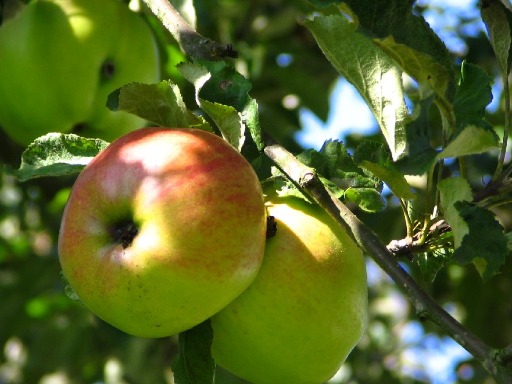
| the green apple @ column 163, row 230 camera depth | 0.378 meters |
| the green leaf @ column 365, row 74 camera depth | 0.424 meters |
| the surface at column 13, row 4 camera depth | 0.586 meters |
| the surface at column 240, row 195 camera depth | 0.391 meters |
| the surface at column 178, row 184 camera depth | 0.384 meters |
